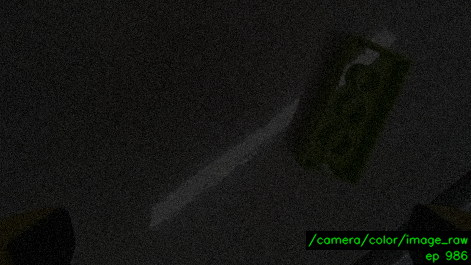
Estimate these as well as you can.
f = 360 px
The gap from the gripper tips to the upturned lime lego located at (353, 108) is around 3.7 in.
